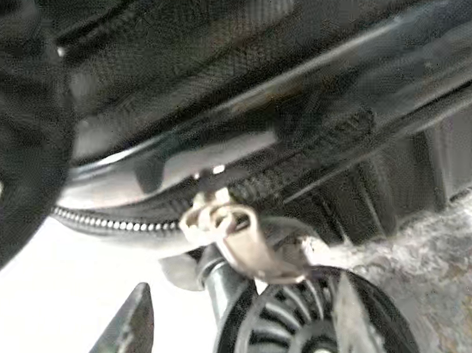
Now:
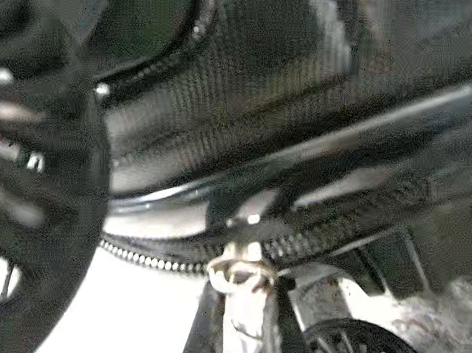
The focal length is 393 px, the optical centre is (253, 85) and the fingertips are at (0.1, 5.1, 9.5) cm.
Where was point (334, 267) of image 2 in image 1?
[294, 220]
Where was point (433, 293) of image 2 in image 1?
[387, 235]
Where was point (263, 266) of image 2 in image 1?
[232, 205]
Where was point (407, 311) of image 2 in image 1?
[365, 255]
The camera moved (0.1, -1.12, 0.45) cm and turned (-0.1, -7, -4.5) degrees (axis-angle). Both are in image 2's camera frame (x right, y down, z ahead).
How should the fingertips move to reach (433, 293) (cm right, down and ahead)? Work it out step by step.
In image 1: (387, 235)
Lens distortion: small, but non-square pixels can throw off triangulation
Estimated depth ≈ 14.4 cm
Right of the camera ≈ 6.6 cm
Down from the camera ≈ 7.2 cm
Offset = (right, down, depth) - fingertips = (6.6, 7.2, 14.4) - (0.1, 5.1, 9.5) = (6.5, 2.1, 4.9) cm
Would closing now pinch that exact spot? no
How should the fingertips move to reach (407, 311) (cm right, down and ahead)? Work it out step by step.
In image 1: (365, 255)
Lens distortion: small, but non-square pixels can throw off triangulation
Estimated depth ≈ 14.7 cm
Right of the camera ≈ 5.8 cm
Down from the camera ≈ 7.9 cm
Offset = (right, down, depth) - fingertips = (5.8, 7.9, 14.7) - (0.1, 5.1, 9.5) = (5.7, 2.8, 5.2) cm
Would closing now pinch that exact spot? no
